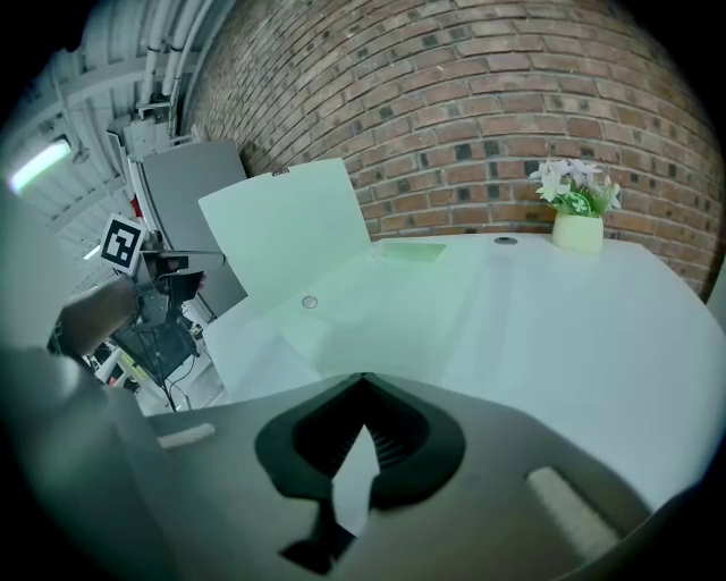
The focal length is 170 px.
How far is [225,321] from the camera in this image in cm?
42.7

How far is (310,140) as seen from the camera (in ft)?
1.737

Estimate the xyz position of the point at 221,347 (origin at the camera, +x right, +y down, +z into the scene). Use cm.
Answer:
(-31.3, 13.1, 31.2)

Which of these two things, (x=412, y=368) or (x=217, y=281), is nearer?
(x=412, y=368)

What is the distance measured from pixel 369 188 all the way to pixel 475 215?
0.356 meters

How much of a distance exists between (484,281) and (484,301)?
0.053 metres

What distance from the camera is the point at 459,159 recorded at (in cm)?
36.1

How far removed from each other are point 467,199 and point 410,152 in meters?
0.216

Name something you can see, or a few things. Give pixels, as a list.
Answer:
- raised cover (289, 234)
- round snap (309, 301)

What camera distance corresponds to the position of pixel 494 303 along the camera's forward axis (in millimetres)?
207

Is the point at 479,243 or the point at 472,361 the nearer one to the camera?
the point at 472,361

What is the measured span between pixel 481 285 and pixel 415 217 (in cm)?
36.2

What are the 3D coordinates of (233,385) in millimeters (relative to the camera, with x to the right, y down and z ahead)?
(-205, 153, 216)

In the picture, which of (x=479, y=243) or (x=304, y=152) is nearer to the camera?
(x=479, y=243)

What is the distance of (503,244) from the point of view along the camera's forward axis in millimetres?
334

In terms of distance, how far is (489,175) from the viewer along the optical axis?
34.4 centimetres

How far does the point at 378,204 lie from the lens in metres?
0.567

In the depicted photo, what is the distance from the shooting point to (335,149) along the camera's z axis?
51.4cm
